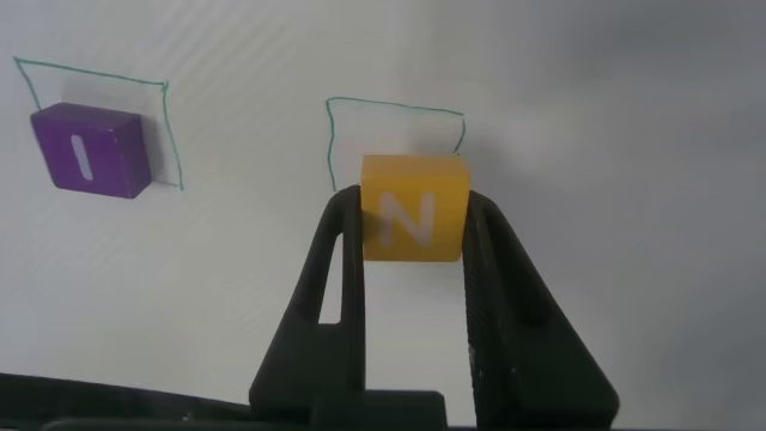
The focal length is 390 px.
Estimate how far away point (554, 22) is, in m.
0.121
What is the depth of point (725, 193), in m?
0.151
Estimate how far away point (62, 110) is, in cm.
13.7
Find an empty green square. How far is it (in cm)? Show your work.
Pixel: (395, 114)
Edges: (330, 143), (459, 143)
Size in the image = 459 - 330 = 129 px
Actual size: about 4.8 cm
Distance from the camera = focal length * actual size / size in the image = 390 * 4.8 / 129 = 14.5 cm
